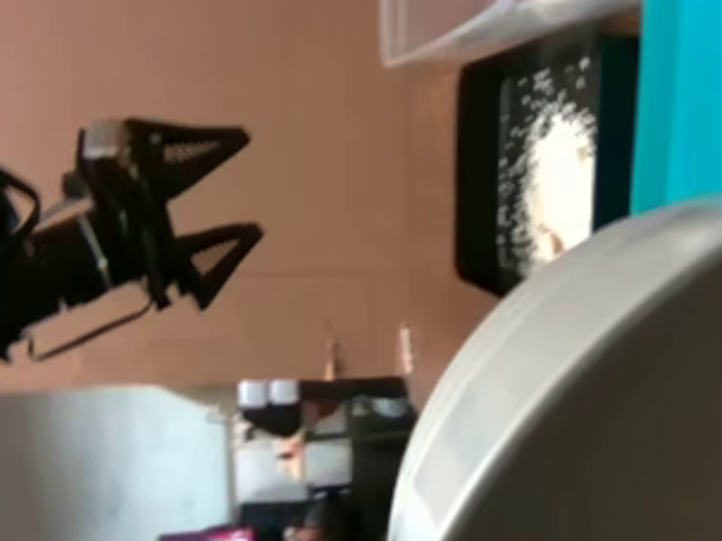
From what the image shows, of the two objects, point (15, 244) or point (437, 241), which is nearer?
point (15, 244)

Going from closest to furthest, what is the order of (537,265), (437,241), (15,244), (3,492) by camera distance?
1. (15,244)
2. (537,265)
3. (437,241)
4. (3,492)

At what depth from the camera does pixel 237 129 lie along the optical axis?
1.718 ft

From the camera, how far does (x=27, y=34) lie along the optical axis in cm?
96.7

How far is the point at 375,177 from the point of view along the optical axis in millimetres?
1067

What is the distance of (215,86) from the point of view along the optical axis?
1014mm

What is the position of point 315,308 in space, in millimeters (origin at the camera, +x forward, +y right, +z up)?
(1078, -62, -54)

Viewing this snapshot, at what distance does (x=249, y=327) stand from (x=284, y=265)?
98 millimetres

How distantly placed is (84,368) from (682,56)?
84.4 centimetres

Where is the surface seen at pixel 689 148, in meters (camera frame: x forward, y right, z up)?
(0.415, 0.178, 0.065)

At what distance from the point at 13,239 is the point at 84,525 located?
343.7 centimetres

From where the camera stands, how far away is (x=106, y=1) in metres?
0.975

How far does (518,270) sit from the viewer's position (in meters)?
0.660

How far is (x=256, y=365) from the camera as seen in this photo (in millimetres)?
1069

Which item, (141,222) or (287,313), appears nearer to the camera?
(141,222)

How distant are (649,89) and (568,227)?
14.6 cm

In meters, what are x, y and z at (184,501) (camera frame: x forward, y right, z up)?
(3.603, -0.827, -1.088)

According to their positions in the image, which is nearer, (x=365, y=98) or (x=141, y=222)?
(x=141, y=222)

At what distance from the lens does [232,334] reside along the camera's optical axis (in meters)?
1.059

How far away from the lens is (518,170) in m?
0.655

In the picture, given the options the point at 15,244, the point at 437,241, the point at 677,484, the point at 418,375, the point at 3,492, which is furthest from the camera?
the point at 3,492

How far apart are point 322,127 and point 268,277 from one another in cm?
21.4

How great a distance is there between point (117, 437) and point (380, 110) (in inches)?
113.44
